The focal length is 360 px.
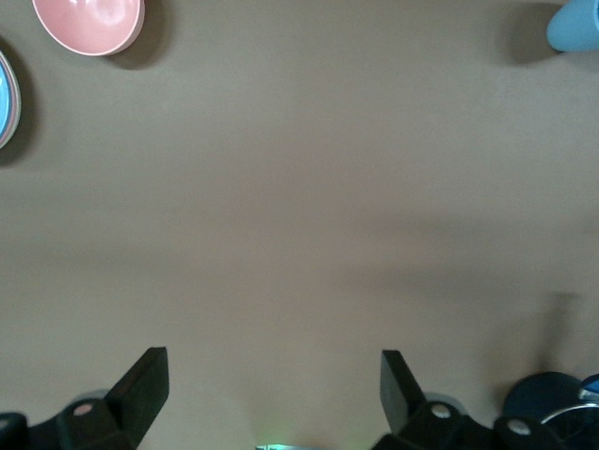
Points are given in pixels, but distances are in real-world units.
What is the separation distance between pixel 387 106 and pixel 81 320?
61.3 cm

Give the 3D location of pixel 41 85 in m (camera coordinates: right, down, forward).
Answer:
(-0.382, -0.206, 0.527)

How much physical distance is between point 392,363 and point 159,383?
0.091 m

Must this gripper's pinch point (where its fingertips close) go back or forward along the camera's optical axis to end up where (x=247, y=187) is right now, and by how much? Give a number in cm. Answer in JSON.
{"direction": "forward", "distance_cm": 38.8}

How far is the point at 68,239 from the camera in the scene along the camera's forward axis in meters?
0.586

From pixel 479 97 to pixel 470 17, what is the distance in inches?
4.16

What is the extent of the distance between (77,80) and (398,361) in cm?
59.4

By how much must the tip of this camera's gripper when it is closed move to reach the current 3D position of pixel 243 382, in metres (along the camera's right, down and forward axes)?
(-0.093, 0.218, 0.481)

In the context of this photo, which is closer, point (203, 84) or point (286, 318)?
point (203, 84)

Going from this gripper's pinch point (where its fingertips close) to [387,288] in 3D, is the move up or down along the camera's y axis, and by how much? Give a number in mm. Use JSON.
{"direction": "down", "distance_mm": 41}

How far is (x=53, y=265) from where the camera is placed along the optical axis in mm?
598

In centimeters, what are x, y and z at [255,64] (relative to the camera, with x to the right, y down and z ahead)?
(-6.5, -22.8, 50.7)

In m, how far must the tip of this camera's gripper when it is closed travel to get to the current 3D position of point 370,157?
0.422

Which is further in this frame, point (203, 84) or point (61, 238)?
point (61, 238)

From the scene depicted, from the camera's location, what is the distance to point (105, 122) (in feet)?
1.760

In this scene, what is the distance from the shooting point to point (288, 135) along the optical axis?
0.530 meters

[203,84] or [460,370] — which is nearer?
[203,84]

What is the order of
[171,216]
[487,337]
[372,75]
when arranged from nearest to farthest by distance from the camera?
[372,75]
[171,216]
[487,337]

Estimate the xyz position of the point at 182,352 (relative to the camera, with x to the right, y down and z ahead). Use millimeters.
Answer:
(-210, 222, 633)

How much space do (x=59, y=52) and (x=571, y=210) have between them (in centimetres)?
79.5

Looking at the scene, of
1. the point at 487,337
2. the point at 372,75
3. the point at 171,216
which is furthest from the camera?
the point at 487,337

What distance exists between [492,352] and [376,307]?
220 mm

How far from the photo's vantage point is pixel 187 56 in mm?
509

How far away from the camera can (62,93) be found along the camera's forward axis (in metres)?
0.528

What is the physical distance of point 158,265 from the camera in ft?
1.944

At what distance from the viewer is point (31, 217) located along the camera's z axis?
0.578 metres

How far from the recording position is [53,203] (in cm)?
57.1
